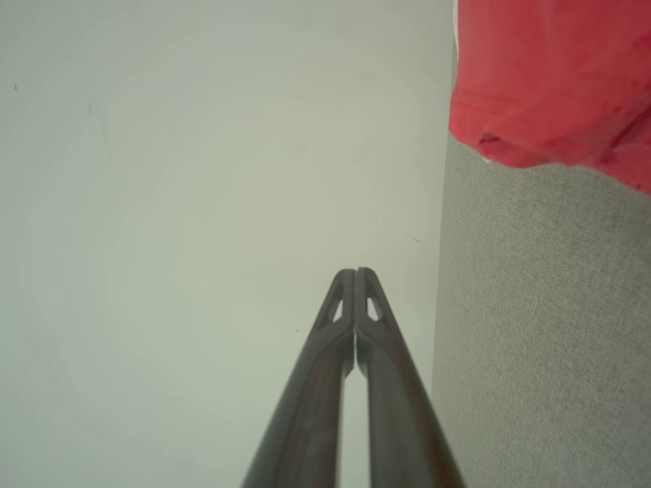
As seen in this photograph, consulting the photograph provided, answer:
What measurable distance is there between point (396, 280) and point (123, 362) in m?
0.553

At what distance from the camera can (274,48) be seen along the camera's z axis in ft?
1.752

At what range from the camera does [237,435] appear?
0.711 m

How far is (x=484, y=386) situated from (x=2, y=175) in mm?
756

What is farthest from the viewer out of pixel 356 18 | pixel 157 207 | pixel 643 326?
pixel 157 207

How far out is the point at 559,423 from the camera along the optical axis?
190mm

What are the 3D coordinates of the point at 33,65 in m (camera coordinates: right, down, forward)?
(-0.428, -0.262, 0.538)

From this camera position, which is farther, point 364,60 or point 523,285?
point 364,60

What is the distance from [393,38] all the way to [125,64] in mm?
412

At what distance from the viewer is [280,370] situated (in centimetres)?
67.7

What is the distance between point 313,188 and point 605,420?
0.505 meters

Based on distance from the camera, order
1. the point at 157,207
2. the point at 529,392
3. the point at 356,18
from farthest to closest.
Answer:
the point at 157,207 → the point at 356,18 → the point at 529,392

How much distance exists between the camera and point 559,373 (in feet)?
0.626

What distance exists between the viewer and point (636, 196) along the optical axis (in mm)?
138

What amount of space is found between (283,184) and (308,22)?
0.244 metres

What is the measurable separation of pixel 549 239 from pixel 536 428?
0.140m

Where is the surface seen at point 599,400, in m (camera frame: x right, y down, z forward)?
(0.152, 0.087, 0.157)

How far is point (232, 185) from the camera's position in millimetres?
601

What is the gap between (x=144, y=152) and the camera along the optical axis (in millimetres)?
590

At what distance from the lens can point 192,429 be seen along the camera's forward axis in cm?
71.2

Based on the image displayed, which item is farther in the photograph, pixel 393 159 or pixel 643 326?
pixel 393 159

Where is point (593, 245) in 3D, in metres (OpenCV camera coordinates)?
(0.149, 0.000, 0.166)

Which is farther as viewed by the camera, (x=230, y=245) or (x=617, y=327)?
(x=230, y=245)
